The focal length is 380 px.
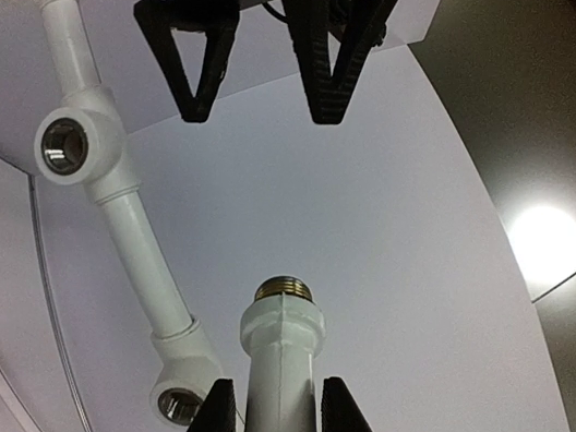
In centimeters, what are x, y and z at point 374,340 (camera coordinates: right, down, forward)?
(15.8, 22.8, 64.9)

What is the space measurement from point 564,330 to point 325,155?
2.222ft

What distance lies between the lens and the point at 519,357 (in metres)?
0.633

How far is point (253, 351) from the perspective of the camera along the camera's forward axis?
0.105m

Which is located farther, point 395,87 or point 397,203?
point 395,87

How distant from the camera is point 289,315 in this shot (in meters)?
0.110

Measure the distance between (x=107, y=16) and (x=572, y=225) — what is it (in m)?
1.048

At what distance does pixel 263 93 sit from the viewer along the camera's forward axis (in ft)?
2.531

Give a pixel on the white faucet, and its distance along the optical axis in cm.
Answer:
[283,345], 10.3 cm

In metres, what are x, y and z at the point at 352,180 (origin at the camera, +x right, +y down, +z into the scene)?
(0.126, -0.069, 0.724)

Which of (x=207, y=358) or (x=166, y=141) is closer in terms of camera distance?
(x=207, y=358)

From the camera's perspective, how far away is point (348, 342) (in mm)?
649

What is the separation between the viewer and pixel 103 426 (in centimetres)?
60.3

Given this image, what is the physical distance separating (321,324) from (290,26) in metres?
0.101

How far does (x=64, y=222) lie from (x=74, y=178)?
0.660 m

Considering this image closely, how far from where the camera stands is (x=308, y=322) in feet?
0.366

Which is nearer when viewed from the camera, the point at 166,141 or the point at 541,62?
the point at 166,141

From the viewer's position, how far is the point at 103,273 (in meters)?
0.678
